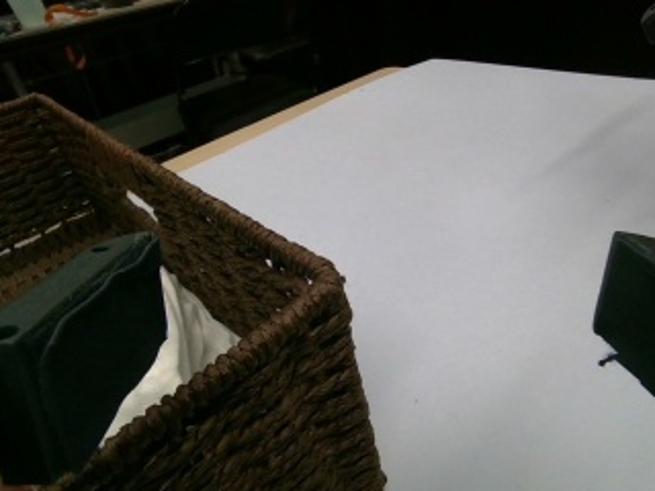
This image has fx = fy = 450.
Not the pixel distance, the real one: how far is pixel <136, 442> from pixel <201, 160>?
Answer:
0.471 m
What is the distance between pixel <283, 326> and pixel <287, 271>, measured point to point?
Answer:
0.031 m
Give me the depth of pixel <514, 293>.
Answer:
0.271 m
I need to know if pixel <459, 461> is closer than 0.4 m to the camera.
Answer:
Yes
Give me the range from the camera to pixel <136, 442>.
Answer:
0.090 m
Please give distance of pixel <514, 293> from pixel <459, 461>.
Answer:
0.117 m
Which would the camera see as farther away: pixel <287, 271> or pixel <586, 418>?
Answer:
Pixel <586, 418>
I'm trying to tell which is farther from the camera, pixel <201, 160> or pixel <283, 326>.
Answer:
Pixel <201, 160>
